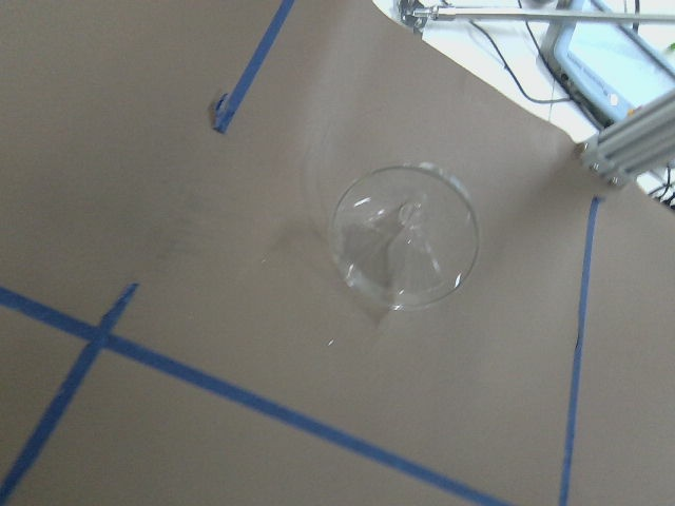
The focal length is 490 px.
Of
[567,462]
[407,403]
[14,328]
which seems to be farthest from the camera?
[567,462]

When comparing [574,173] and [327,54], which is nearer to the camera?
[327,54]

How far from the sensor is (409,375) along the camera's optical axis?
0.391m

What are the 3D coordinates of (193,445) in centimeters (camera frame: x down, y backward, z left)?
(12.2, -31.3, 9.2)

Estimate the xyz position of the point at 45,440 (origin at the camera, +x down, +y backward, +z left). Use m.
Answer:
(0.107, -0.283, 0.169)

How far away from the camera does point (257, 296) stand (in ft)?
1.181

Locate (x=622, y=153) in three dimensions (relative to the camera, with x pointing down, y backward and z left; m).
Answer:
(-0.109, -0.523, -0.306)

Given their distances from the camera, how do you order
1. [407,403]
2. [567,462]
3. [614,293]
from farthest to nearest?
[614,293] → [567,462] → [407,403]

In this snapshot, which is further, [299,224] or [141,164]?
[299,224]

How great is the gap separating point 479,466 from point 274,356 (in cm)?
19.0

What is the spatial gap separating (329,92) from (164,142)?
6.23 inches

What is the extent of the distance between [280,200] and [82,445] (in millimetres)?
214

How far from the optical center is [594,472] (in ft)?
1.441

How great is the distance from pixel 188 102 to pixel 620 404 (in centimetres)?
48.4

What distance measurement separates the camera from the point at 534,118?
54.6 centimetres

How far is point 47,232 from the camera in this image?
316mm

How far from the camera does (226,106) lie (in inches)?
15.60

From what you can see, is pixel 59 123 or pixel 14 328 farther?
pixel 59 123

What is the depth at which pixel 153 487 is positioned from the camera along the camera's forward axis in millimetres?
297

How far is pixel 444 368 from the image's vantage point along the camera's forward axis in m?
0.406

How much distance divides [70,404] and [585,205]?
0.521 m

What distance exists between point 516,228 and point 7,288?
42.7cm

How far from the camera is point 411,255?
0.427 meters
